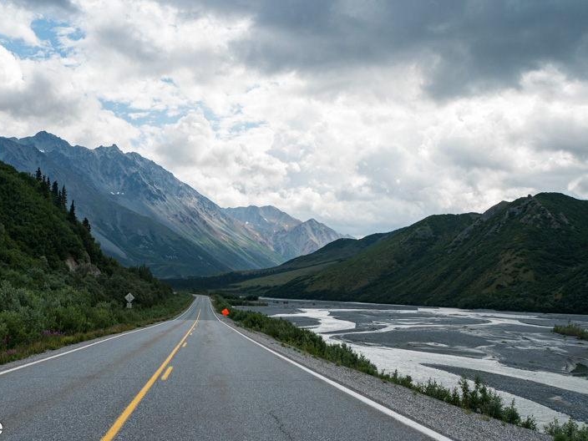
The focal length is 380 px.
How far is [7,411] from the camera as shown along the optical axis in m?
6.37

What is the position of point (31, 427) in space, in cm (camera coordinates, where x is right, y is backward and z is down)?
(-404, -562, 317)

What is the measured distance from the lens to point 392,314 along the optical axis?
76.5 metres

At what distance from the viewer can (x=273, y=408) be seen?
23.8 feet

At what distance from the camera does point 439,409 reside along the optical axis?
8.64m

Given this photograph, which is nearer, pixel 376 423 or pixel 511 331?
pixel 376 423

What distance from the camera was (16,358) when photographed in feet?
40.7

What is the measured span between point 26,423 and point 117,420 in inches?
54.1

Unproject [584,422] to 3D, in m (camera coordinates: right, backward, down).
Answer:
(9.06, -12.63, 6.34)

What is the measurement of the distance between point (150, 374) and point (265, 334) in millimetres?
20454

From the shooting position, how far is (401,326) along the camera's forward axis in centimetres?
4929

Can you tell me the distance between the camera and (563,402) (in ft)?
50.5

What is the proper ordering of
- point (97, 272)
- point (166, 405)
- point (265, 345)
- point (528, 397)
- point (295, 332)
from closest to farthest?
point (166, 405) < point (528, 397) < point (265, 345) < point (295, 332) < point (97, 272)

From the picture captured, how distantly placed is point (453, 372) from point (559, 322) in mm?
48554

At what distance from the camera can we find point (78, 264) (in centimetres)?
5576

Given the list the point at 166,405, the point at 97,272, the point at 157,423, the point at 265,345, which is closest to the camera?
the point at 157,423

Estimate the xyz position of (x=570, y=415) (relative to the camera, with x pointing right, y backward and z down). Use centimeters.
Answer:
(916, -1335, 649)

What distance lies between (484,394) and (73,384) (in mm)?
9884

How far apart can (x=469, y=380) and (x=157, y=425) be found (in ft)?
54.8

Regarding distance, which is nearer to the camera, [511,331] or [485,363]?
[485,363]

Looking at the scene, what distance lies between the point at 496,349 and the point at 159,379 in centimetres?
3007

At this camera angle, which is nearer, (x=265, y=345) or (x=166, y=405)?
(x=166, y=405)

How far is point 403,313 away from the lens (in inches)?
3165
